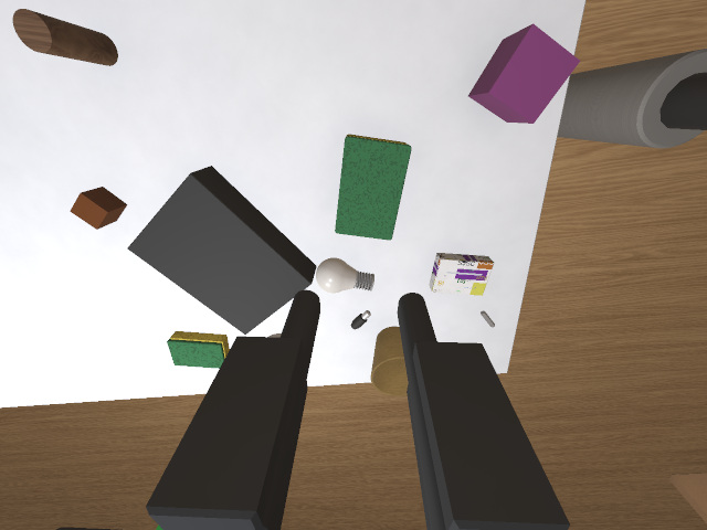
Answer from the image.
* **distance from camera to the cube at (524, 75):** 25 cm
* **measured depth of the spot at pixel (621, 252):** 117 cm
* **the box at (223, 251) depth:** 34 cm
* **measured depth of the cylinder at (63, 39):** 24 cm
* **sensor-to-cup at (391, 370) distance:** 46 cm
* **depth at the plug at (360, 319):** 44 cm
